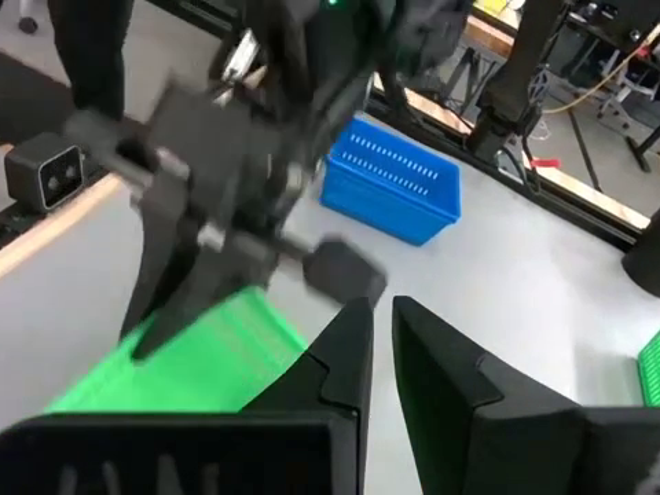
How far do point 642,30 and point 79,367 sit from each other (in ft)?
14.11

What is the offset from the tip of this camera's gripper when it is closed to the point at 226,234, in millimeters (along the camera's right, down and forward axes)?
(-66, -24, 115)

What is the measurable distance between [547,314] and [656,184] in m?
3.91

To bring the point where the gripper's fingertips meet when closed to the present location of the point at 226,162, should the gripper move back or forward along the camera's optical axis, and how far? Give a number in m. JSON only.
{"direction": "forward", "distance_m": 0.075}

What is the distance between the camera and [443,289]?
0.47 meters

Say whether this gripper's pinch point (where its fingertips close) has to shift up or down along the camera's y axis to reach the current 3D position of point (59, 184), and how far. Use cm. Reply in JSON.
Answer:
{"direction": "up", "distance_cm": 6.6}

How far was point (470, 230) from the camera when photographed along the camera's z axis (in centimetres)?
57.2

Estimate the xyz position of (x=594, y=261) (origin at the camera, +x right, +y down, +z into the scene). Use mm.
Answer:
(386, 21, 632)

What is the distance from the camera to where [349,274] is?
21.3cm

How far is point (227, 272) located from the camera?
0.23m

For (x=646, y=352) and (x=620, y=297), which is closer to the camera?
(x=646, y=352)

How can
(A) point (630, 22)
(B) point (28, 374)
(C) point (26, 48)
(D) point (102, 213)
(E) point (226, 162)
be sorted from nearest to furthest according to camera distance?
(E) point (226, 162) < (B) point (28, 374) < (D) point (102, 213) < (C) point (26, 48) < (A) point (630, 22)

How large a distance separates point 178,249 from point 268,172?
70mm

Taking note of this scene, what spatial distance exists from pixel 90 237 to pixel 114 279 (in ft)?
0.15

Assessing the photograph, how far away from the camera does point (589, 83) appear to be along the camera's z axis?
3.96 m

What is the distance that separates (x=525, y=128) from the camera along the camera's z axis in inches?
25.54

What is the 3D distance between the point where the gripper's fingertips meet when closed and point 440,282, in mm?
386

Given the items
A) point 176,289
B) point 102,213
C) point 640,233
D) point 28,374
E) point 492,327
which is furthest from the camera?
point 640,233

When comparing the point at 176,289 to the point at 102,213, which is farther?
the point at 102,213

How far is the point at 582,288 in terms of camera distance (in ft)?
1.88

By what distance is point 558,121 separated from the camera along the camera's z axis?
3.68m

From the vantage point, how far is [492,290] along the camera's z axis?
0.50 m

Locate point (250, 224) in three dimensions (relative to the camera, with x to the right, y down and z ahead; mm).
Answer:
(-40, -11, 229)

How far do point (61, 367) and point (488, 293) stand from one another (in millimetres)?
406

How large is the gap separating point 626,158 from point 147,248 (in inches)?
173.92

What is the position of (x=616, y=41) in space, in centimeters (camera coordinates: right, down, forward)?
(227.2, -162.8, 340.0)

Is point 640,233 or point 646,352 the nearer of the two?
point 646,352
